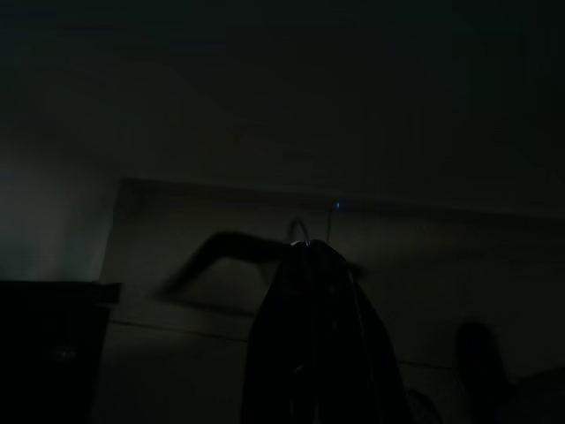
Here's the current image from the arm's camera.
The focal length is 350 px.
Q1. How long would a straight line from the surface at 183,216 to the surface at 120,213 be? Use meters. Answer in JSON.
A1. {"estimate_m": 0.120}

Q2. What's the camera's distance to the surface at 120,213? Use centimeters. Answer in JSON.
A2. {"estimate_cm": 69.4}

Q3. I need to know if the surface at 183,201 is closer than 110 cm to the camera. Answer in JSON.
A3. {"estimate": true}

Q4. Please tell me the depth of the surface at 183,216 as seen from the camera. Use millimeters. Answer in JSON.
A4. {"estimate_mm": 739}

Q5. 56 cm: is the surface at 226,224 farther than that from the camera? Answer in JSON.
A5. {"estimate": true}

